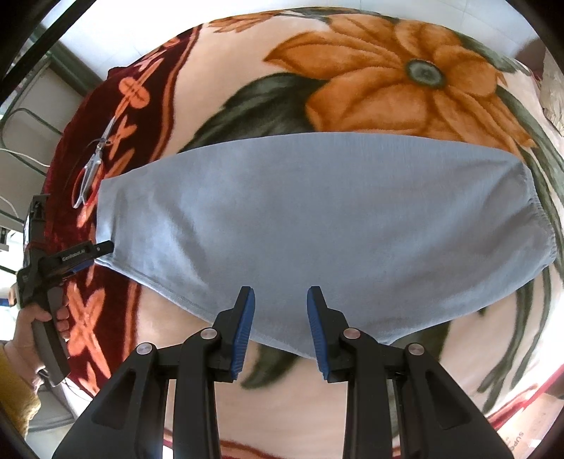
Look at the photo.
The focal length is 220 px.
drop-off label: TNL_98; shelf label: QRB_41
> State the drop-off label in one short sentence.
The drop-off label is TNL_98.
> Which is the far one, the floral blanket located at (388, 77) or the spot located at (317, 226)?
the floral blanket
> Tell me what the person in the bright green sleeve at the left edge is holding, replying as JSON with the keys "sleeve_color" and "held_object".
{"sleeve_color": "yellow, not bright green", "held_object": "a black handheld device"}
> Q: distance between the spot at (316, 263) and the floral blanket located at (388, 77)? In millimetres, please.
292 mm
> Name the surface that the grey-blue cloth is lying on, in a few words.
A blanket with a floral pattern
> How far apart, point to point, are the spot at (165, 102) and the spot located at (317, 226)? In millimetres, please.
349 mm
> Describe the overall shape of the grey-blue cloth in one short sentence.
The cloth is a long, curved strip that bows downward in the middle.
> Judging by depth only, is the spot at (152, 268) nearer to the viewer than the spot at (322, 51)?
yes
